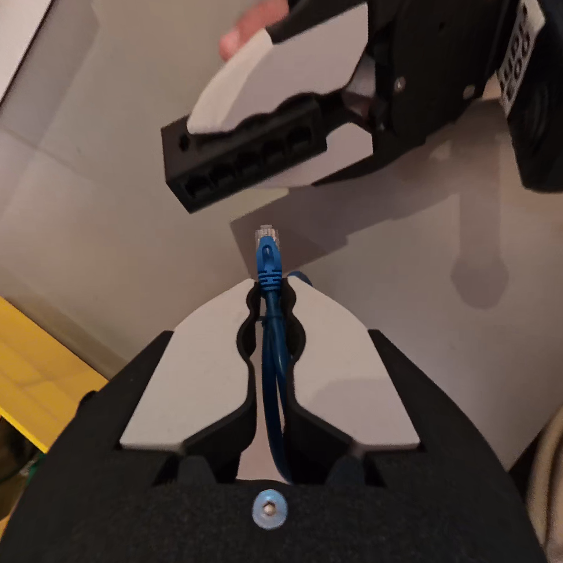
> How much is the distance from the spot at (228, 275) to the black switch seen at (242, 158)?
A. 12.4 cm
B. 122.6 cm
C. 57.1 cm
D. 26.6 cm
A
> How much is the distance from the spot at (304, 272) to the spot at (8, 350)?
A. 13.5 cm
B. 7.3 cm
C. 24.9 cm
C
> How much is the distance from the spot at (465, 346) to the spot at (163, 59)?
A. 35.9 cm
B. 78.8 cm
A
> How much is the distance from the spot at (64, 42) to the spot at (230, 15)?
A. 31.8 cm
B. 59.6 cm
C. 16.9 cm
D. 111.7 cm
C
> What's the camera depth reading for the black switch seen at (242, 158)?
A. 15.8 cm
B. 8.2 cm
A
